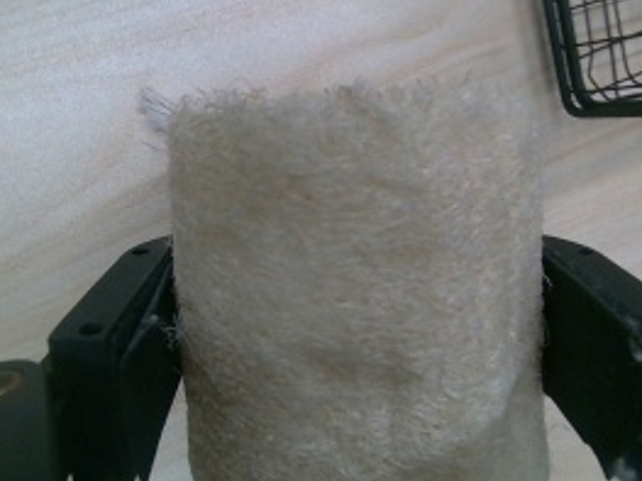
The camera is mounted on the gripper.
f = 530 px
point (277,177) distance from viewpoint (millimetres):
71
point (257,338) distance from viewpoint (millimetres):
75
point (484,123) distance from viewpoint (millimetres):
71
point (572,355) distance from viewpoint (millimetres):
82
